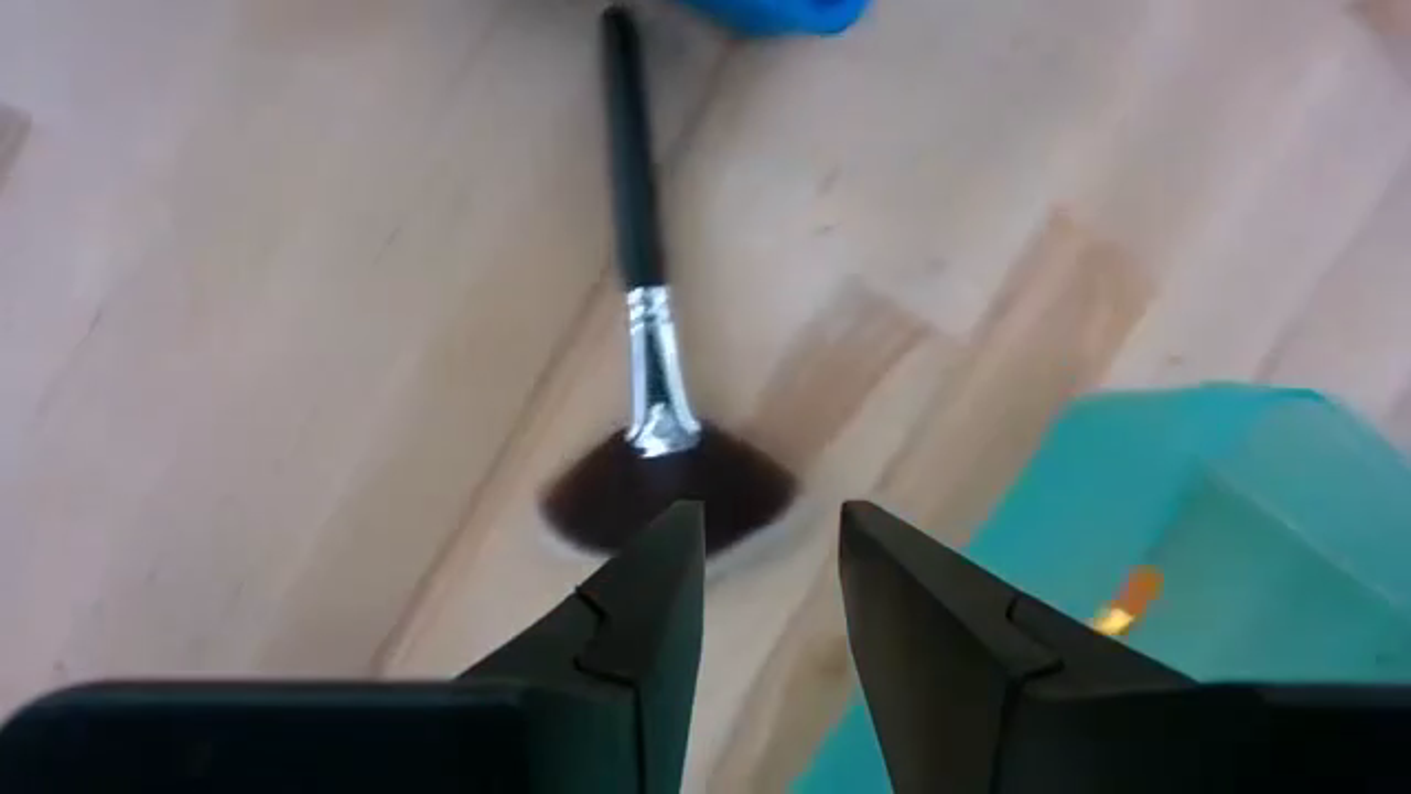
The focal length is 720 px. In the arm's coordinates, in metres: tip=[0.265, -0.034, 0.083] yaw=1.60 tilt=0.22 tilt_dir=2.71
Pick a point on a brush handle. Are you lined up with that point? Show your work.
Brush handle: pixel (625, 91)
Spot straight below the gripper: (714, 417)
Error right in the image ≈ -0.023 m
Error up in the image ≈ 0.089 m
Image right, in the arm's axes = (cos(yaw), sin(yaw)) = (cos(1.60), sin(1.60)) = (-0.029, 1.000)
Image up, in the arm's axes = (-sin(yaw), cos(yaw)) = (-1.000, -0.029)
Move = error right * image right + error up * image up = -0.023 * (-0.029, 1.000) + 0.089 * (-1.000, -0.029) = (-0.088, -0.026) m
Goal = tip + move = (0.265, -0.034) + (-0.088, -0.026) = (0.177, -0.060) m
Distance to move = sqrt((-0.088)^2 + (-0.026)^2) = 0.092 m
Lined up (within 0.02 m)? 0.092 >= 0.02, so no
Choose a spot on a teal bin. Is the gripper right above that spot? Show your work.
Teal bin: pixel (1226, 486)
Spot straight below the gripper: (714, 417)
Error right in the image ≈ 0.164 m
Error up in the image ≈ -0.026 m
Image right, in the arm's axes = (cos(yaw), sin(yaw)) = (cos(1.60), sin(1.60)) = (-0.029, 1.000)
Image up, in the arm's axes = (-sin(yaw), cos(yaw)) = (-1.000, -0.029)
Move = error right * image right + error up * image up = 0.164 * (-0.029, 1.000) + (-0.026) * (-1.000, -0.029) = (0.021, 0.165) m
Goal = tip + move = (0.265, -0.034) + (0.021, 0.165) = (0.286, 0.131) m
Distance to move = sqrt(0.021^2 + 0.165^2) = 0.166 m
Lined up (within 0.02 m)? 0.166 >= 0.02, so no
